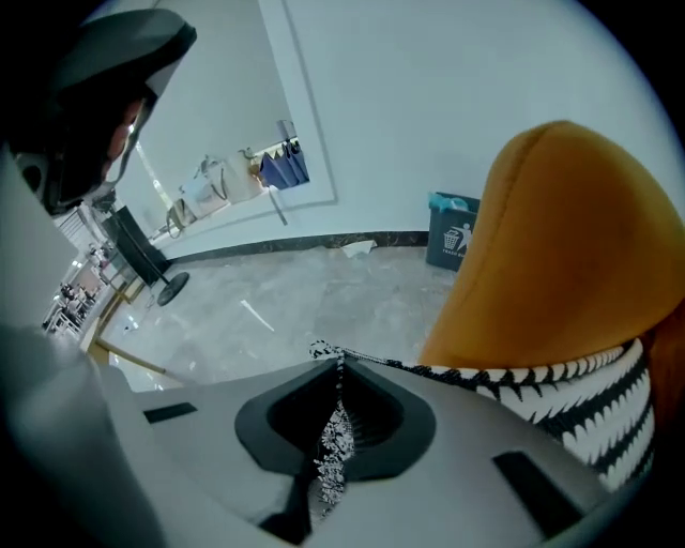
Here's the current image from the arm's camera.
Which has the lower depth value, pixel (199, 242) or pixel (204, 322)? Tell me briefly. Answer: Going with pixel (204, 322).
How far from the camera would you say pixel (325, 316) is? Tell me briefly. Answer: About 24.5 inches from the camera.
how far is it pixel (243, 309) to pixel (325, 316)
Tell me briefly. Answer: 16.7 inches or so.
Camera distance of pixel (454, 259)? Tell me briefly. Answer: About 25.3 inches from the camera.
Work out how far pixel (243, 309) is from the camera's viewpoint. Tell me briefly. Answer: Somewhere near 27.8 inches.
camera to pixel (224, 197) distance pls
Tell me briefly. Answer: About 31.9 inches from the camera.
